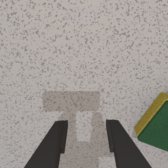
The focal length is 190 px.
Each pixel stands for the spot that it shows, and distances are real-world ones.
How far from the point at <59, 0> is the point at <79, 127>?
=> about 6.7 in
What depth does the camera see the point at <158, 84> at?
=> about 9.3 in
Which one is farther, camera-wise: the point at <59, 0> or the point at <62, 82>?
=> the point at <62, 82>
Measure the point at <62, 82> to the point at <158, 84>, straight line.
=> about 4.9 in
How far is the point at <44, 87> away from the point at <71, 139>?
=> about 3.7 in
